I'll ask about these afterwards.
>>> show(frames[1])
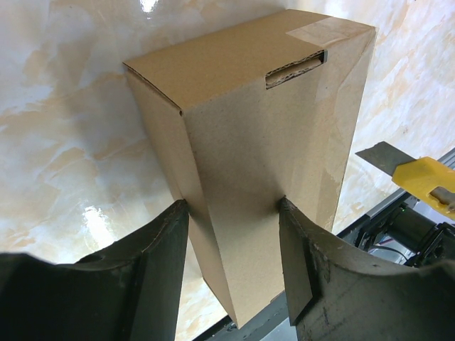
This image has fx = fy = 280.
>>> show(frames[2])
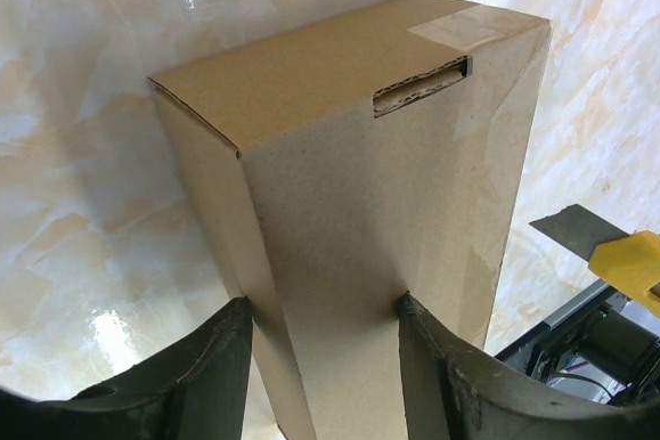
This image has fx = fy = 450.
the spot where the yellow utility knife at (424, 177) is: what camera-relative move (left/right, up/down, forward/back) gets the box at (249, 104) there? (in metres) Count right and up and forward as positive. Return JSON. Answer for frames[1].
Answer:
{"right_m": 0.085, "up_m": -0.025, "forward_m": 0.038}
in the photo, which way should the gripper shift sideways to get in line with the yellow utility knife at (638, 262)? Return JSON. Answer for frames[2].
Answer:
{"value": "right"}
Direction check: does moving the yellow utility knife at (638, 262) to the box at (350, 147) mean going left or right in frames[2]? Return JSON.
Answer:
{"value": "left"}
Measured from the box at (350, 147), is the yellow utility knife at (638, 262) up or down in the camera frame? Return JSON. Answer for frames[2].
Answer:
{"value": "down"}
